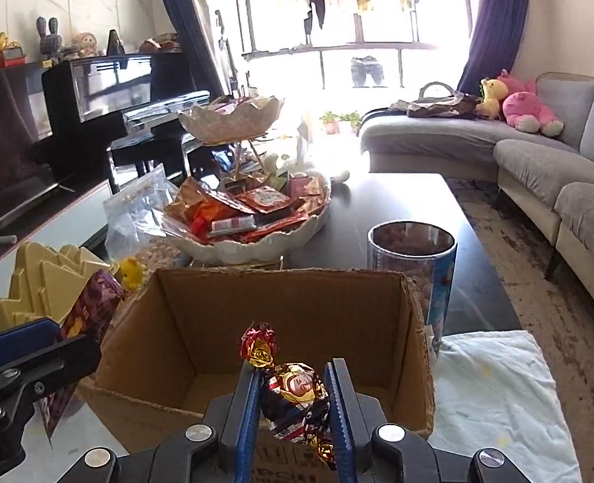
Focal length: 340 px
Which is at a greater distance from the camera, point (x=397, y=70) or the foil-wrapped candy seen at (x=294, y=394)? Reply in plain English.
Seen from the camera, of point (x=397, y=70) and the foil-wrapped candy seen at (x=294, y=394) the further one is point (x=397, y=70).
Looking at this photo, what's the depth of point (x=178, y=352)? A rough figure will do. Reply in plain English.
The image puts point (x=178, y=352) at a depth of 33 cm.
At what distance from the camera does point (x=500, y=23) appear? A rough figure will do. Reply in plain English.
The distance from the camera to point (x=500, y=23) is 182 cm.
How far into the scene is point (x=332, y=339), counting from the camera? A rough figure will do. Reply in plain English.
The distance from the camera to point (x=332, y=339) is 30 cm.
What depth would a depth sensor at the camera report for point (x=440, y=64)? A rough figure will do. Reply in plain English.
In this image, the depth of point (x=440, y=64) is roughly 315 cm.
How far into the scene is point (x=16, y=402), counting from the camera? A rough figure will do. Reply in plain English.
The distance between the lens and point (x=16, y=402) is 7 cm.
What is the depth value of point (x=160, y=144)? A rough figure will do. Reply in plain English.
The camera's distance to point (x=160, y=144) comes out to 197 cm.
